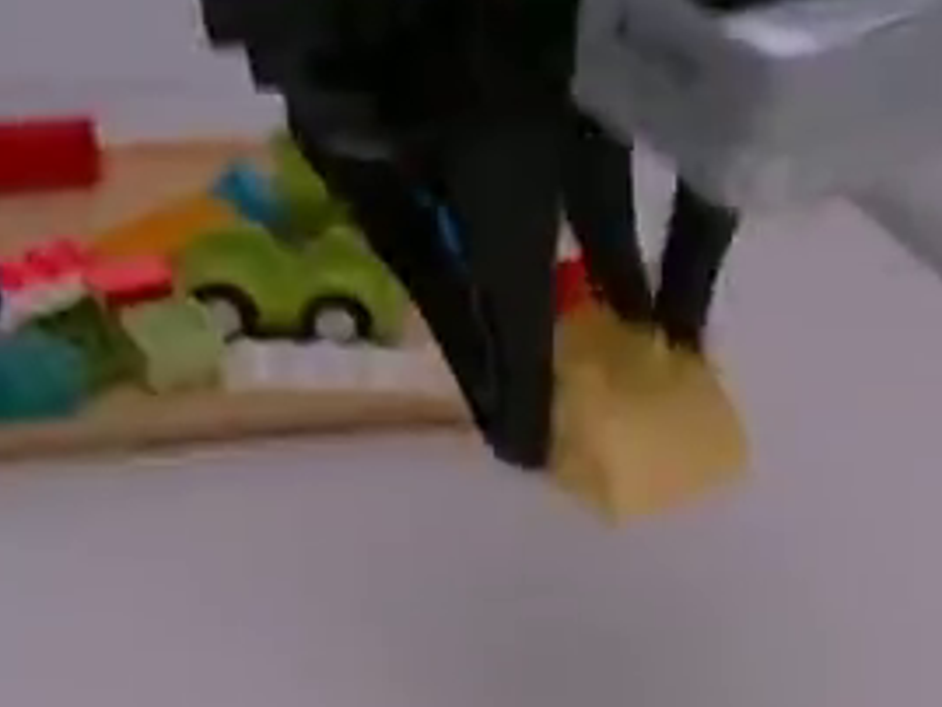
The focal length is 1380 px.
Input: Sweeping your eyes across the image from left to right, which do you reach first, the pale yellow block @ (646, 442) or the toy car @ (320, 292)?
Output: the toy car
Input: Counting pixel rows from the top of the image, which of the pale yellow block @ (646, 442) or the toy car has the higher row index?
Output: the pale yellow block
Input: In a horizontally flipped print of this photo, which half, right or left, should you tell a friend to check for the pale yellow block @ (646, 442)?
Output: left
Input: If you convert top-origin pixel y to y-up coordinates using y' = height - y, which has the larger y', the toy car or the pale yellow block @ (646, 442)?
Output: the toy car
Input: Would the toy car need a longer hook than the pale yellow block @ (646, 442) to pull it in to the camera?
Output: yes
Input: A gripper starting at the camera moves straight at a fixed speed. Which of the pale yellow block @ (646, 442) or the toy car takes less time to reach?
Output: the pale yellow block
